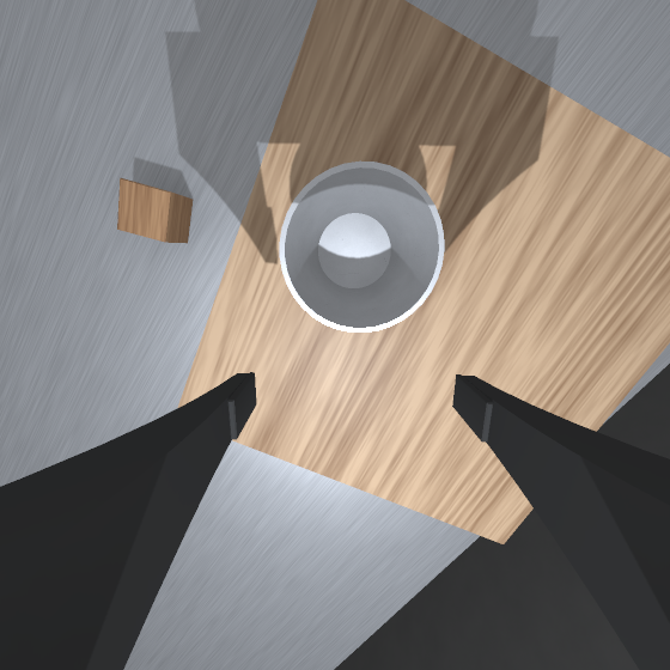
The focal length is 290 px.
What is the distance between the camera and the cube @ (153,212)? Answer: 20.1 cm.
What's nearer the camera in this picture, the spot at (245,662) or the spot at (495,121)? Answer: The spot at (495,121).
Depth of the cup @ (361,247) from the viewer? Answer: 23.4 cm.
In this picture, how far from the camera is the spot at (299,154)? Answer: 22.0 cm.
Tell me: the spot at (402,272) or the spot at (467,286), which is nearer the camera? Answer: The spot at (402,272).
